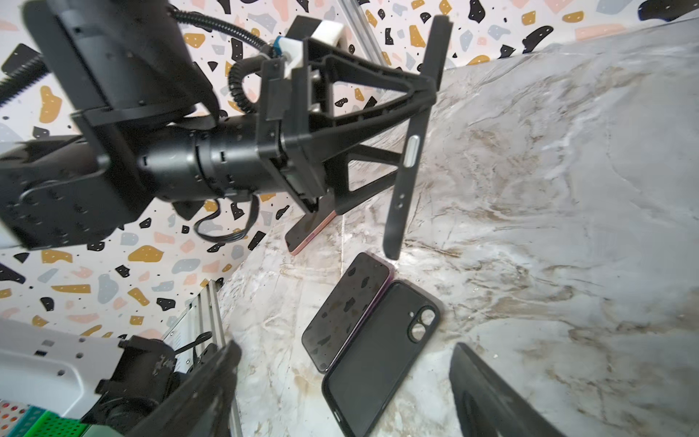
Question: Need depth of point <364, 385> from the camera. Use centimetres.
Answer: 26.2 centimetres.

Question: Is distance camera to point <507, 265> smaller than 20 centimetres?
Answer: No.

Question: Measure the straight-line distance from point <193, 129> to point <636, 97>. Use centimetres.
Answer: 44.6 centimetres.

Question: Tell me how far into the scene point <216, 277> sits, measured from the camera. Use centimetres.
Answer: 63.8 centimetres.

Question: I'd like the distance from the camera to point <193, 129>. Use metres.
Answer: 0.167 metres.

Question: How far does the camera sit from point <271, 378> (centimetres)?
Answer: 34.0 centimetres.

